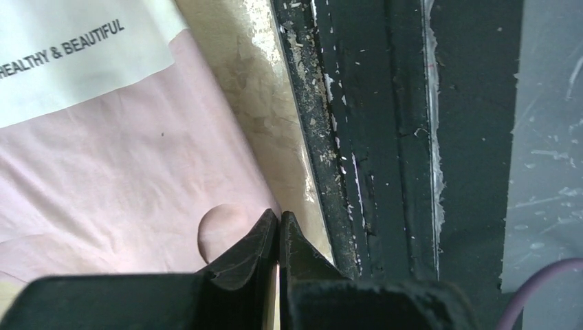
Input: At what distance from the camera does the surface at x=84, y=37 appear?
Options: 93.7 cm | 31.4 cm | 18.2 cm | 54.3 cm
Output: 18.2 cm
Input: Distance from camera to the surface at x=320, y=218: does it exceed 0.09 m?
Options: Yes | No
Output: Yes
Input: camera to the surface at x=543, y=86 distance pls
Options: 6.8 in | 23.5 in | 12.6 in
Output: 6.8 in
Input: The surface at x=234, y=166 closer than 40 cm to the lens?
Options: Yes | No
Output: Yes
